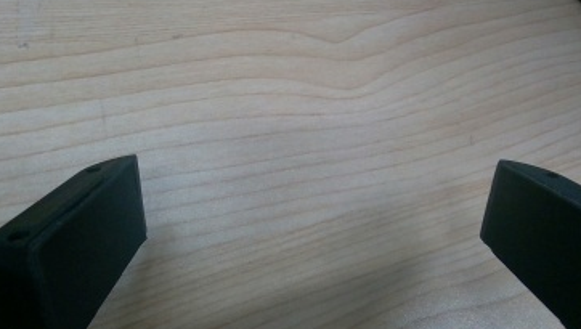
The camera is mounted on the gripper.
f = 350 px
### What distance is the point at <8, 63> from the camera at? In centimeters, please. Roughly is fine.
12 centimeters

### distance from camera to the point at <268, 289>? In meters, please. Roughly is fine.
0.10 meters

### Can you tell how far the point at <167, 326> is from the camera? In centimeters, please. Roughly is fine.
9 centimeters

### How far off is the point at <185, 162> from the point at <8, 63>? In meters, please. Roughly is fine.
0.08 meters

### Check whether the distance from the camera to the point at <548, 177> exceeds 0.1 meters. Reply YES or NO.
NO

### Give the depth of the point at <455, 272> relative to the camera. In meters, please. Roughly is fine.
0.11 meters

